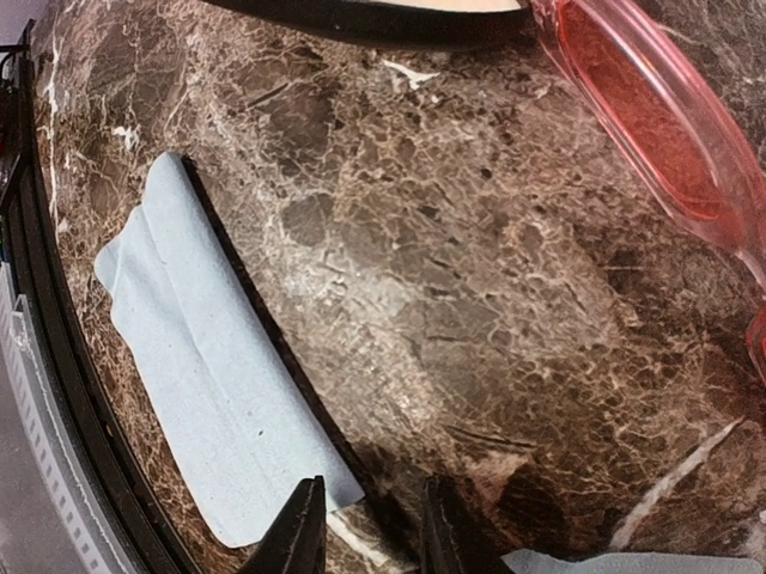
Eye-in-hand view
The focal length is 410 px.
Operator: Where does the pink sunglasses at x=655, y=111 sit laterally compared with the fingertips? (Unit: inches) Return JSON. Use signs: + is left.
Robot: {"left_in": -3}
Operator: What's the sideways correction so the jaws line up with the blue cloth at x=204, y=394? (Unit: inches) Return JSON. Positive means left.
Robot: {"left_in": 2}
Operator: How far past the fingertips, in the pointing direction, is the pink sunglasses at x=655, y=111? (Unit: inches) Return JSON.
Robot: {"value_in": 1}
